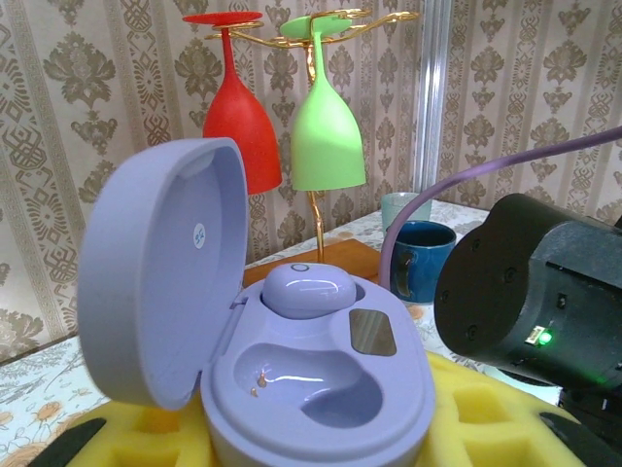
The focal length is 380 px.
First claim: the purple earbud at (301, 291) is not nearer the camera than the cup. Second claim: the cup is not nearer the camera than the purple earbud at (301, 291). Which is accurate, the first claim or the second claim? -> the second claim
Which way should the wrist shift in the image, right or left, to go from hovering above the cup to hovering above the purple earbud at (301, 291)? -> left
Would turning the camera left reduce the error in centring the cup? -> no
